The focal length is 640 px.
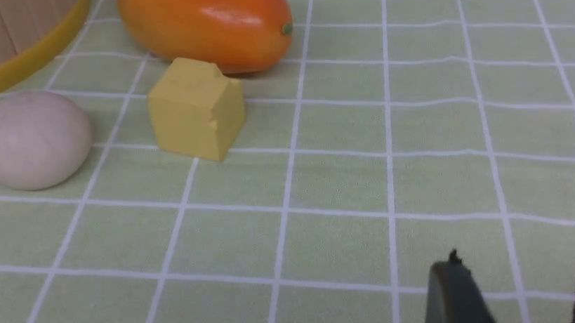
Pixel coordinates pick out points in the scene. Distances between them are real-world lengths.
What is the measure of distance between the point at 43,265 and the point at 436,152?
19.1 cm

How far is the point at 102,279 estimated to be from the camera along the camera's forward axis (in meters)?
0.27

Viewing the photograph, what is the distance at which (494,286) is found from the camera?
10.21 inches

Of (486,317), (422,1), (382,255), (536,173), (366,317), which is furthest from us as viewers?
(422,1)

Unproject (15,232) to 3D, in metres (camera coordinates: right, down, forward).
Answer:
(-0.125, 0.033, 0.291)

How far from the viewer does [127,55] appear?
390 mm

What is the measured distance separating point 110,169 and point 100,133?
0.099 feet

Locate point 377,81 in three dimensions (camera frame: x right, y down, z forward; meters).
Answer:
(0.051, -0.045, 0.360)

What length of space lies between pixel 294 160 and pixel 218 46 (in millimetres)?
77

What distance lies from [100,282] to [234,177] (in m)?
0.08

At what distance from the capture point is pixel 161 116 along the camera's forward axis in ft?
1.01

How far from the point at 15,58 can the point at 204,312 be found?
0.21 meters

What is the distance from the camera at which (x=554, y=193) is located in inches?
11.55

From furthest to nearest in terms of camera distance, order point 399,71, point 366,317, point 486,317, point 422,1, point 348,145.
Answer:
point 422,1 → point 399,71 → point 348,145 → point 366,317 → point 486,317

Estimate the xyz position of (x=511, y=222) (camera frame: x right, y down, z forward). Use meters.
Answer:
(0.098, 0.027, 0.283)

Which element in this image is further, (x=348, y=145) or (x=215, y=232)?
(x=348, y=145)

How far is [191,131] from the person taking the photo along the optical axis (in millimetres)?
309

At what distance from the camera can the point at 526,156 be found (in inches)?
12.23

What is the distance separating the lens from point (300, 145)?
32.5 cm

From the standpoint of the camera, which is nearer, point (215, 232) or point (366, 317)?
point (366, 317)

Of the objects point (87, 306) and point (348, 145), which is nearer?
point (87, 306)

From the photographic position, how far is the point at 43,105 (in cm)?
30.0

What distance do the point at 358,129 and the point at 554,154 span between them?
0.311 ft
